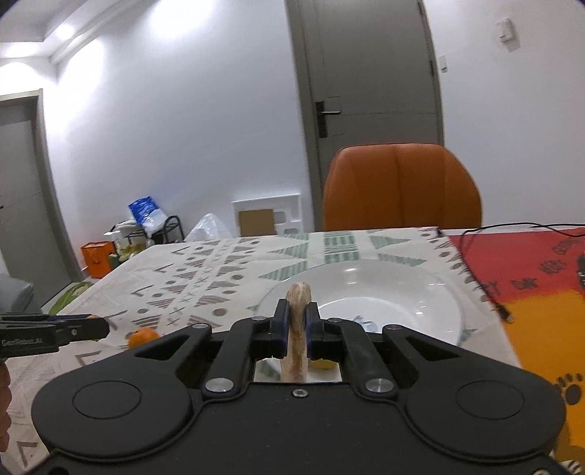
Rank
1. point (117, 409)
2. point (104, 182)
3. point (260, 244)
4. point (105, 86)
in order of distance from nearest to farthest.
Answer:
point (117, 409), point (260, 244), point (105, 86), point (104, 182)

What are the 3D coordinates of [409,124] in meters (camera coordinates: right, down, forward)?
(0.671, -0.725, 1.485)

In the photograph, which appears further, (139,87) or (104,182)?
(104,182)

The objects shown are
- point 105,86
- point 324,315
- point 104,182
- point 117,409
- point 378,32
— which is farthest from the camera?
point 104,182

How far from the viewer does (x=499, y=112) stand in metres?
0.811

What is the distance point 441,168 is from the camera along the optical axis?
28.23 inches

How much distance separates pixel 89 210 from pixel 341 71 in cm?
243.7

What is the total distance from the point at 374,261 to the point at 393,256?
100 millimetres

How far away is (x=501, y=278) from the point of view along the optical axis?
12.62 inches

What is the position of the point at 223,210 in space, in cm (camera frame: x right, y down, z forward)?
(-54.1, -21.4, 185.6)

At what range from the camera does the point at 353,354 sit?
0.237ft

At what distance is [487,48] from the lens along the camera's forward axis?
28.07 inches

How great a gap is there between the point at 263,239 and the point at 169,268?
0.659ft

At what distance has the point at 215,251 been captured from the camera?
533 mm

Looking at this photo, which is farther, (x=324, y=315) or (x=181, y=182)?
(x=181, y=182)

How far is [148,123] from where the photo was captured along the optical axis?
165.7 centimetres

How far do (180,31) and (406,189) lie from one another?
6.166 ft

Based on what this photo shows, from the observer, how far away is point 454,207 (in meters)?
0.703

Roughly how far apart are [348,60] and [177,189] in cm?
147.3

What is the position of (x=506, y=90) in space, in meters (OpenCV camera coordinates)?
(0.798, -0.585, 0.709)

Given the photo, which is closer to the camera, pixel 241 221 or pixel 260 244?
pixel 260 244

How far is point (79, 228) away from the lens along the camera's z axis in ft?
6.866

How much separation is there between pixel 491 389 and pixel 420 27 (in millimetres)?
1960
